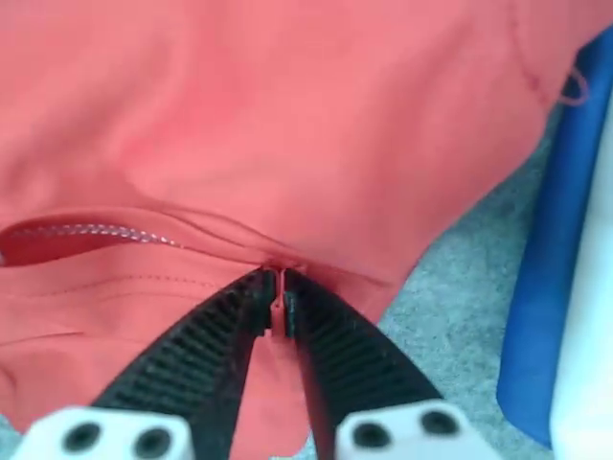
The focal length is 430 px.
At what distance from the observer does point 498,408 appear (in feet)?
0.539

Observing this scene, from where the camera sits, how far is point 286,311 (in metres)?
0.123

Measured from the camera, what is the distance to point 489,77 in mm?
108

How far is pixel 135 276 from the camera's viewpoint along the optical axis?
138mm

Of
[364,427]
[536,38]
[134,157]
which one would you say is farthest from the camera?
[134,157]

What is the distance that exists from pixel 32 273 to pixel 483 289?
144 mm

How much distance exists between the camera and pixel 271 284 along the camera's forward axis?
126 millimetres

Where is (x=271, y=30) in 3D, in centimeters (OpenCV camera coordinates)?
(-0.7, -4.9, 10.9)

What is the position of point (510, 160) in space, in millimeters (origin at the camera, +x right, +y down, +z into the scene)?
(55, -17, 116)

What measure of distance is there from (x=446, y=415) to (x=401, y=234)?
0.193ft

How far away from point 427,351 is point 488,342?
0.066 ft

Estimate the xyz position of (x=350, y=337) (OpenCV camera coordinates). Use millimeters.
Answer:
(11, 26, 100)

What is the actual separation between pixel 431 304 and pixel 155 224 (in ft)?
0.299

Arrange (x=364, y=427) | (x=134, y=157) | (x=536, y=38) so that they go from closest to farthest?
1. (x=364, y=427)
2. (x=536, y=38)
3. (x=134, y=157)

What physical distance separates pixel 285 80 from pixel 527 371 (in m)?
0.106

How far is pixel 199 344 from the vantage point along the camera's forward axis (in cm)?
9.7

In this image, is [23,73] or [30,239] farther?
[30,239]

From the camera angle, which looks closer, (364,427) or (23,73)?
(364,427)

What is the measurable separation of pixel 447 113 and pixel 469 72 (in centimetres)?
1.1

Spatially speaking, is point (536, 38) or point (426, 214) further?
point (426, 214)

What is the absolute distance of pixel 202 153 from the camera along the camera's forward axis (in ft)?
0.399

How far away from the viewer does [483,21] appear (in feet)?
0.338

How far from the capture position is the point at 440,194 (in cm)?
12.1
